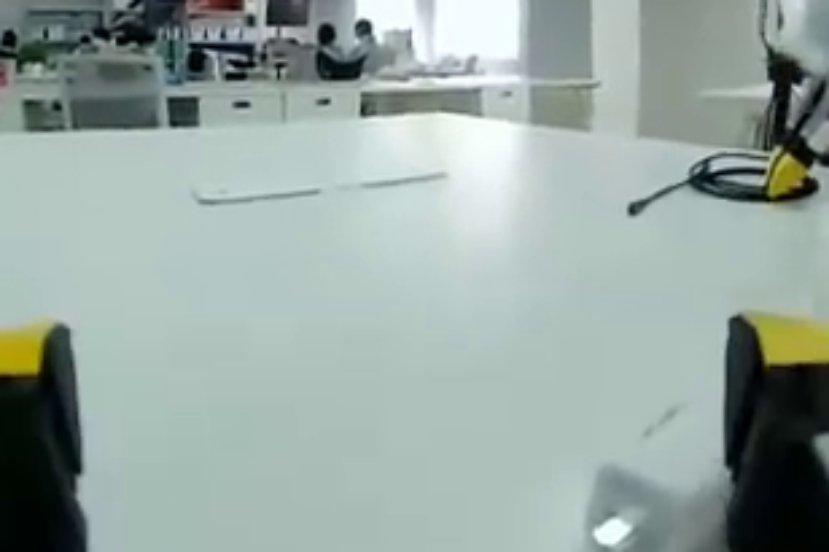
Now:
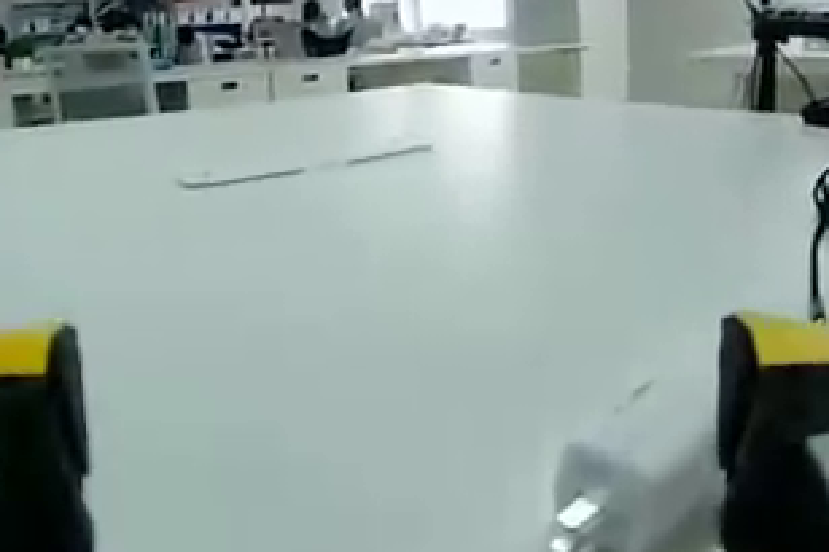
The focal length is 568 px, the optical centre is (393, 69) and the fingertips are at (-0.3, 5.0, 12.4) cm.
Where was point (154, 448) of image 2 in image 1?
[157, 455]
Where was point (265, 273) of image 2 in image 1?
[281, 291]
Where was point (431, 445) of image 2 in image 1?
[455, 467]
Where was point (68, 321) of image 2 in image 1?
[62, 322]
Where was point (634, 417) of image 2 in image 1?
[664, 439]
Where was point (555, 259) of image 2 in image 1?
[574, 289]
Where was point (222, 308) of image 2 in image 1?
[236, 324]
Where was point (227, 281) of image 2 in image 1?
[242, 297]
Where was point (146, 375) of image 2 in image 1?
[158, 388]
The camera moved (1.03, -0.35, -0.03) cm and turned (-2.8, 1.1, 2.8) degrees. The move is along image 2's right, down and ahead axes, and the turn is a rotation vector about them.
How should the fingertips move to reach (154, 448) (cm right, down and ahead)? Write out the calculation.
Same point in image 1: (157, 455)
Lens distortion: too large to triangulate
Estimated depth ≈ 15.8 cm
Right of the camera ≈ -8.7 cm
Down from the camera ≈ 13.7 cm
From the fingertips = (right, down, depth) - fingertips = (-8.7, 13.7, 15.8) - (-0.3, 5.0, 12.4) = (-8.4, 8.7, 3.4) cm
Would closing now pinch that exact spot? no
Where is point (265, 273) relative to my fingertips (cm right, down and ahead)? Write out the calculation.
Same point in image 1: (281, 291)
Lens distortion: too large to triangulate
Estimated depth ≈ 32.5 cm
Right of the camera ≈ -7.9 cm
Down from the camera ≈ 12.5 cm
From the fingertips = (right, down, depth) - fingertips = (-7.9, 12.5, 32.5) - (-0.3, 5.0, 12.4) = (-7.6, 7.5, 20.1) cm
Would closing now pinch that exact spot? no
